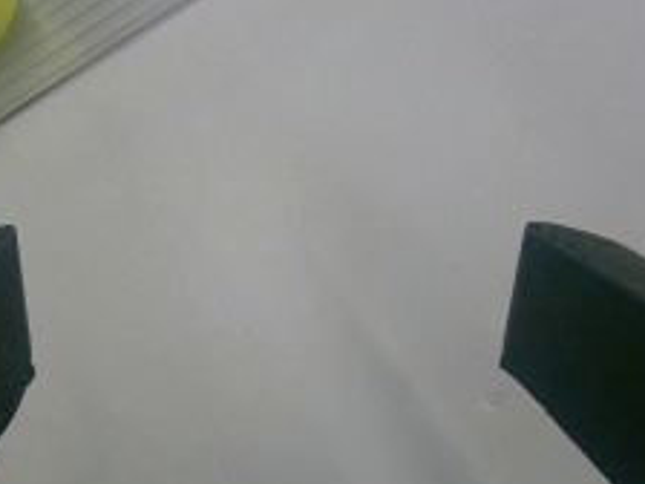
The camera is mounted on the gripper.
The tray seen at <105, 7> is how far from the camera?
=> 252 mm or so.
